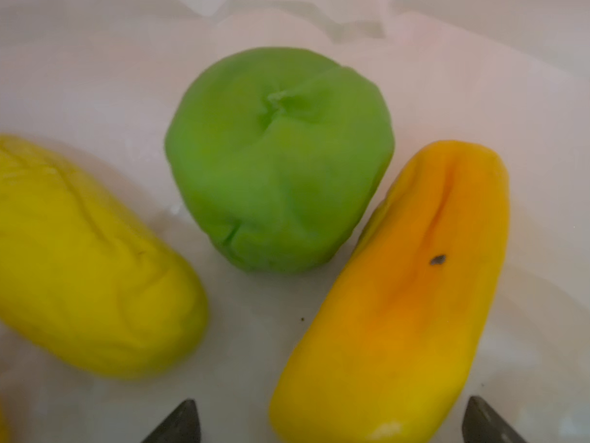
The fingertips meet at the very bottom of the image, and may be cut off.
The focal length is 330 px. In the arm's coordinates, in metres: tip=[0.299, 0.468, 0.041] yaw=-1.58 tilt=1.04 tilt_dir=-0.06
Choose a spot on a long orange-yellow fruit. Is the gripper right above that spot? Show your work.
Long orange-yellow fruit: at (379, 363)
Spot straight below the gripper: (326, 415)
Error right in the image ≈ 0.013 m
Error up in the image ≈ 0.010 m
Image right, in the arm's axes = (cos(yaw), sin(yaw)) = (cos(-1.58), sin(-1.58)) = (-0.009, -1.000)
Image up, in the arm's axes = (-sin(yaw), cos(yaw)) = (1.000, -0.009)
Move = error right × image right + error up × image up = 0.013 × (-0.009, -1.000) + 0.010 × (1.000, -0.009) = (0.010, -0.013) m
New position = tip + move = (0.299, 0.468) + (0.010, -0.013) = (0.309, 0.455) m
Length of the move = √(0.010² + (-0.013)²) = 0.016 m
Lined up (within 0.02 m)? 0.016 < 0.02, so yes
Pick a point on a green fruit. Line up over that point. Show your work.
Green fruit: at (279, 141)
Spot straight below the gripper: (326, 415)
Error right in the image ≈ -0.017 m
Error up in the image ≈ 0.062 m
Image right, in the arm's axes = (cos(yaw), sin(yaw)) = (cos(-1.58), sin(-1.58)) = (-0.009, -1.000)
Image up, in the arm's axes = (-sin(yaw), cos(yaw)) = (1.000, -0.009)
Move = error right × image right + error up × image up = -0.017 × (-0.009, -1.000) + 0.062 × (1.000, -0.009) = (0.062, 0.016) m
New position = tip + move = (0.299, 0.468) + (0.062, 0.016) = (0.361, 0.484) m
Length of the move = √(0.062² + 0.016²) = 0.064 m
Lined up before the move (within 0.02 m)? 0.064 ≥ 0.02, so no
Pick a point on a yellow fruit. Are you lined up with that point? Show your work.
Yellow fruit: at (14, 220)
Spot straight below the gripper: (326, 415)
Error right in the image ≈ -0.095 m
Error up in the image ≈ 0.047 m
Image right, in the arm's axes = (cos(yaw), sin(yaw)) = (cos(-1.58), sin(-1.58)) = (-0.009, -1.000)
Image up, in the arm's axes = (-sin(yaw), cos(yaw)) = (1.000, -0.009)
Move = error right × image right + error up × image up = -0.095 × (-0.009, -1.000) + 0.047 × (1.000, -0.009) = (0.048, 0.095) m
New position = tip + move = (0.299, 0.468) + (0.048, 0.095) = (0.347, 0.563) m
Length of the move = √(0.048² + 0.095²) = 0.106 m
Lined up (within 0.02 m)? 0.106 ≥ 0.02, so no
